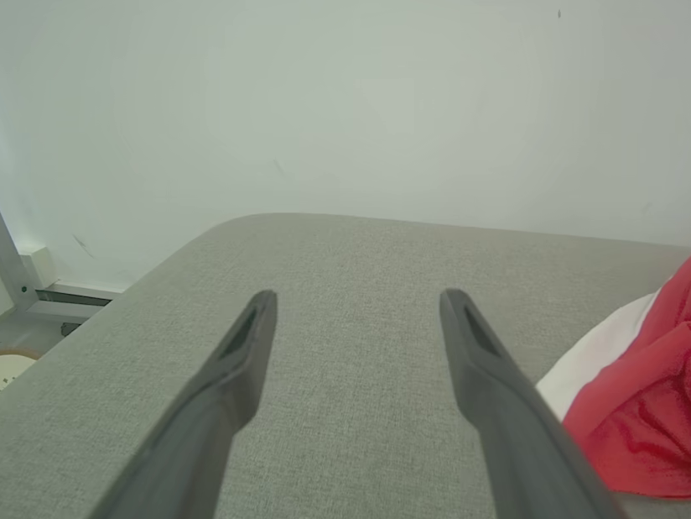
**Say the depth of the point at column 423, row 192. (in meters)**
0.657m

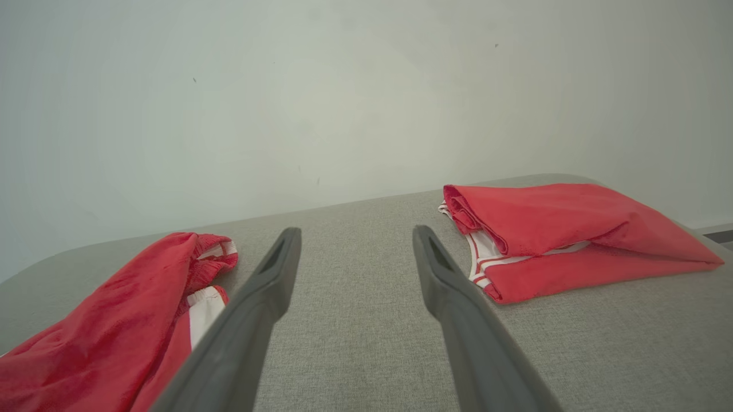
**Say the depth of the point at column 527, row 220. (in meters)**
0.266m

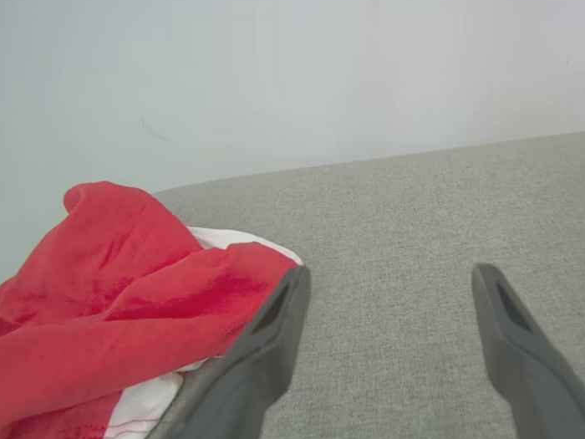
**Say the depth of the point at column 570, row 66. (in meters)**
0.465m

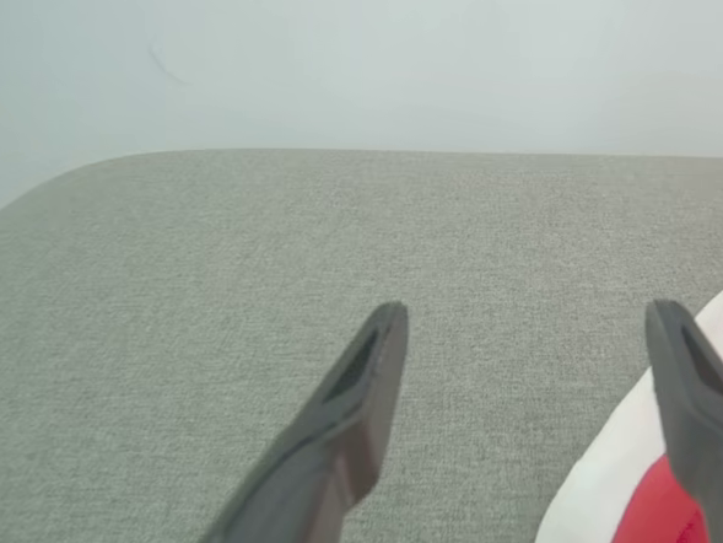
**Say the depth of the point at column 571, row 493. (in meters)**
0.173m

